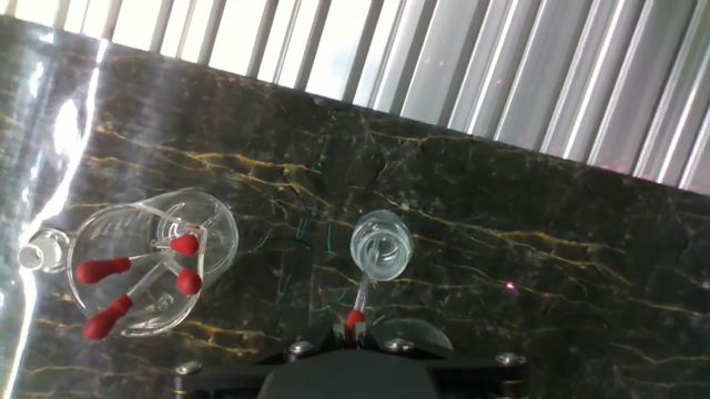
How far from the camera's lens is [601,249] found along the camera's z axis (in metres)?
0.411

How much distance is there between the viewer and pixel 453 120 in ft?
1.326

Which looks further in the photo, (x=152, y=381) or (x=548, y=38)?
(x=152, y=381)

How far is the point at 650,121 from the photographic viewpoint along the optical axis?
403 millimetres

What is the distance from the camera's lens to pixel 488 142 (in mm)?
404

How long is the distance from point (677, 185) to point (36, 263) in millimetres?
527

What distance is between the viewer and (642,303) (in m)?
0.415

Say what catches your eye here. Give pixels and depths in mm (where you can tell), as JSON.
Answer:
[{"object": "dropper", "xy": [357, 310]}, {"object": "small open vial", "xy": [379, 246], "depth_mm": 352}]

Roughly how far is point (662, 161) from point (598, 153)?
52 mm

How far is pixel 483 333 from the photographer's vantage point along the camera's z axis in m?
0.420

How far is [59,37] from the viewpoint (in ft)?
1.310

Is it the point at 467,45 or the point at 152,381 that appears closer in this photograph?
the point at 467,45

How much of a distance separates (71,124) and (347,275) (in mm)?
255

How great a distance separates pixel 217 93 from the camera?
403mm

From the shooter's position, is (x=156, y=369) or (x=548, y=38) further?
(x=156, y=369)

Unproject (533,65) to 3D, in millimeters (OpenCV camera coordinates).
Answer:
(139, -103, 400)

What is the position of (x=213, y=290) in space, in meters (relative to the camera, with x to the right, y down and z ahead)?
(-0.121, 0.081, 0.421)

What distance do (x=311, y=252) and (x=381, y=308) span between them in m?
0.075
